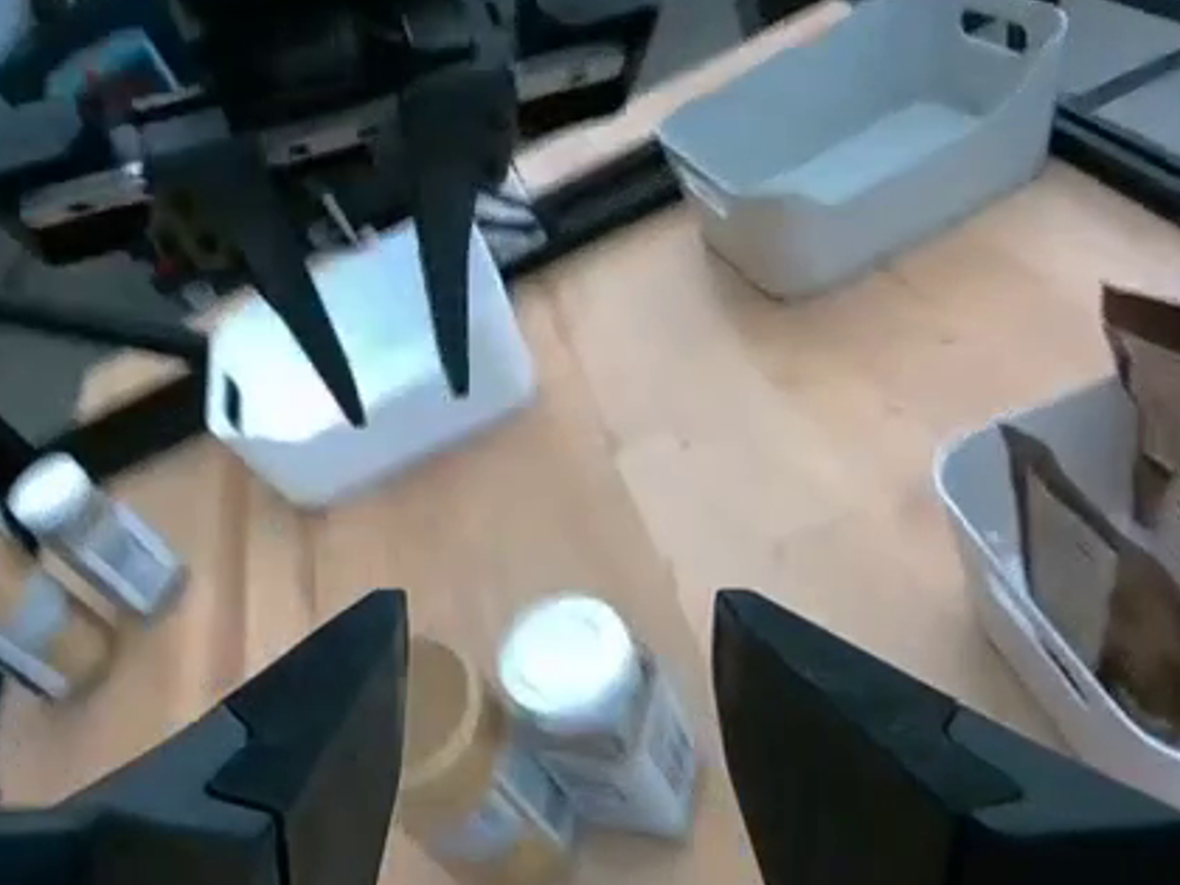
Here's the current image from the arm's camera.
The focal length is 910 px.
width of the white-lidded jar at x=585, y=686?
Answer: 2.0 in
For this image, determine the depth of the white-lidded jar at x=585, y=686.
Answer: 11.4 in
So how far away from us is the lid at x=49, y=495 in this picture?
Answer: 20.3 in
